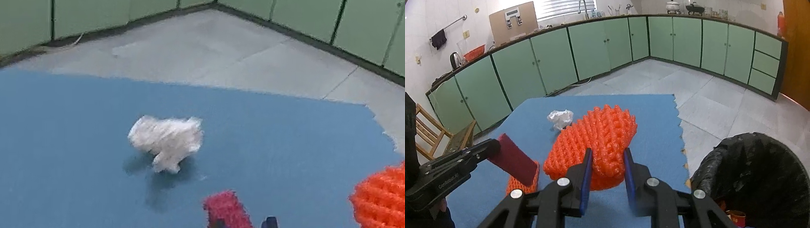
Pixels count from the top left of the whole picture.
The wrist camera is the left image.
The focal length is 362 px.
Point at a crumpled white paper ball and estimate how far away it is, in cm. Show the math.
Location: (167, 139)
Edge pixels: (129, 143), (201, 146)
Apparent size = sqrt((201 - 129)^2 + (146 - 143)^2) = 72 px
Physical size: about 6.5 cm
Depth = focal length * physical size / apparent size = 362 * 6.5 / 72 = 32.7 cm
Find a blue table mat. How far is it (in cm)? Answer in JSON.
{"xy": [9, 182], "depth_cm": 27.3}
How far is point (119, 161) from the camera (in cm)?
33.0
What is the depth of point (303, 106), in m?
0.49
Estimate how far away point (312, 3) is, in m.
2.15
